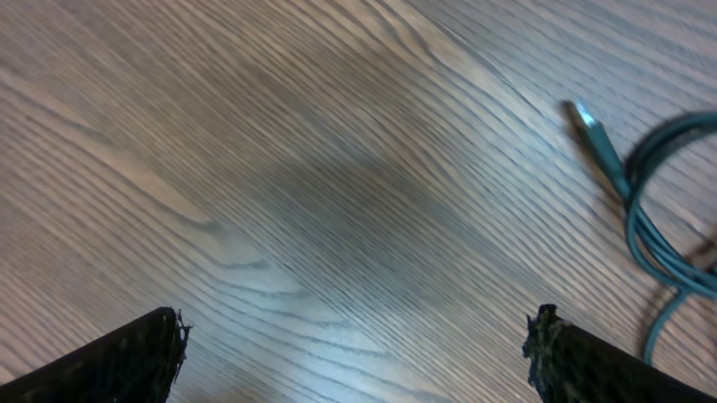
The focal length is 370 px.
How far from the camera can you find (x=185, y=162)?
219 mm

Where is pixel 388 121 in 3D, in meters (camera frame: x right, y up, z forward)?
(0.015, 0.043, 0.196)

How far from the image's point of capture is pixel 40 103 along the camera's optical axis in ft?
0.745

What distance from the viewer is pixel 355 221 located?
20.9 centimetres

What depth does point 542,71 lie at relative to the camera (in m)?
0.180

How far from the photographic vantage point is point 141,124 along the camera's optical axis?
0.718ft

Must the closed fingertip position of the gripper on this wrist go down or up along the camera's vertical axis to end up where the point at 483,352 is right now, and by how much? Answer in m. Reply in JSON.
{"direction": "down", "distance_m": 0.054}

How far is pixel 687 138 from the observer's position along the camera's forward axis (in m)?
0.175

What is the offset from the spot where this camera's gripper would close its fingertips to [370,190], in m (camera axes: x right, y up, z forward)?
(0.007, 0.040, 0.109)

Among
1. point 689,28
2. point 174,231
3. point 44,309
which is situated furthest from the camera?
point 44,309

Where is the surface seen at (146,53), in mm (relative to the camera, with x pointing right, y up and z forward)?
(-124, 87, 210)

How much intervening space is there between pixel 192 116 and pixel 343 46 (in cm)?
9.8

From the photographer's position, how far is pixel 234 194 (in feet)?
0.713

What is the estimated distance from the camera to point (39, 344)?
0.262 meters

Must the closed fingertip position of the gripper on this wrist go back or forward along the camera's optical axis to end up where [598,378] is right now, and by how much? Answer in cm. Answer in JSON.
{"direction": "back", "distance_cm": 2.4}

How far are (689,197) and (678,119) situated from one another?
1.57 inches

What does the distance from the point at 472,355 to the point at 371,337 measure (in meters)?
0.060

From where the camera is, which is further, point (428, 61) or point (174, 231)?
point (174, 231)

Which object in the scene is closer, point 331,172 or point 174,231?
point 331,172

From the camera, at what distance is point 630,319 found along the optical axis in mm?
195

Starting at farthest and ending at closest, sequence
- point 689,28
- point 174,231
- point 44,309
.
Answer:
point 44,309, point 174,231, point 689,28

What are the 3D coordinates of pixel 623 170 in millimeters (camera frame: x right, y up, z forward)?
(133, 16, 182)

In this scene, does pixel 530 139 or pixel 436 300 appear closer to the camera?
pixel 530 139

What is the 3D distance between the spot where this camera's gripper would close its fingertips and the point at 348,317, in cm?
13.0

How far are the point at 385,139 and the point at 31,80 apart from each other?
22.4 cm

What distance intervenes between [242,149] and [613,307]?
0.736 feet

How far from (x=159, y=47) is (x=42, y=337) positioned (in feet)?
0.740
